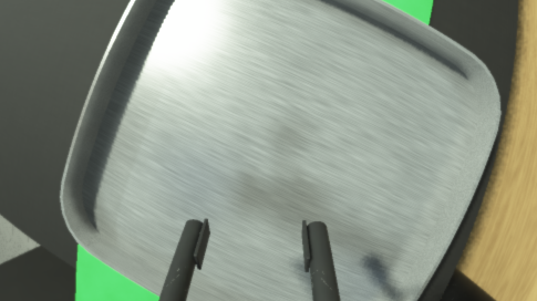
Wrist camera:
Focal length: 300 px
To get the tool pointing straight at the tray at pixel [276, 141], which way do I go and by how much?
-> Right: 9 millimetres, up: 1 millimetre
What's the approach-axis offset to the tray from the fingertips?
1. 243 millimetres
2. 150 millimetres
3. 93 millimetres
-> 3.
